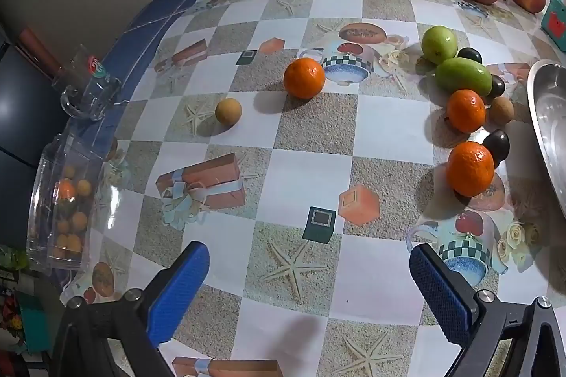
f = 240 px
Question: The small tan round fruit located at (227, 109) less wide than 0.04 m?
Answer: yes

Question: How far away does the tangerine located at (465, 107) sit from the point where this was shot? Roughly is fine.
Answer: 0.16 m

Question: Could you estimate how far the orange located at (470, 162) is from the camera? Roughly is fine.
Answer: 0.14 m

